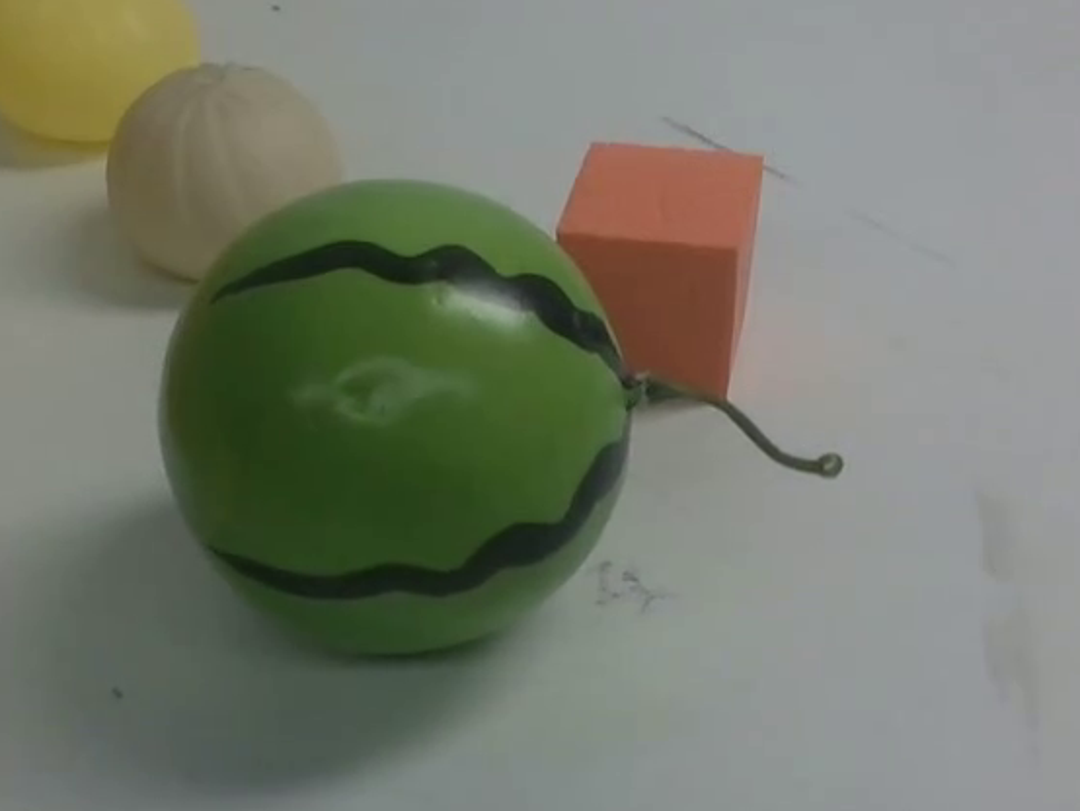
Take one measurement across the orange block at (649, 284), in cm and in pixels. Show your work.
Real size ~ 4.3 cm
Edge pixels: (638, 371), (667, 147)
Size in the image = sqrt((667 - 638)**2 + (371 - 147)**2) = 226 px
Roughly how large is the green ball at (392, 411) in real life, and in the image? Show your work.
Real size ~ 7.1 cm
Edge pixels: (248, 231), (543, 599)
Size in the image = sqrt((543 - 248)**2 + (599 - 231)**2) = 472 px
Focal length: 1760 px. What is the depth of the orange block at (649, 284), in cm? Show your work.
Distance = focal length * real size / size in the image = 1760 * 4.3 / 226 = 33.5 cm
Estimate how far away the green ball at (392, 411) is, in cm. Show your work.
Distance = focal length * real size / size in the image = 1760 * 7.1 / 472 = 26.5 cm
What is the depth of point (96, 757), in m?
0.29
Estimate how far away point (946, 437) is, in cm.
32.6
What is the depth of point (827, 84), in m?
0.42
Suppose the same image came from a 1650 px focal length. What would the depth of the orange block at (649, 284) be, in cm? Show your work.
Distance = focal length * real size / size in the image = 1650 * 4.3 / 226 = 31.4 cm
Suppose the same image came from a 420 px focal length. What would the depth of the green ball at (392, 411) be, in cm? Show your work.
Distance = focal length * real size / size in the image = 420 * 7.1 / 472 = 6.3 cm
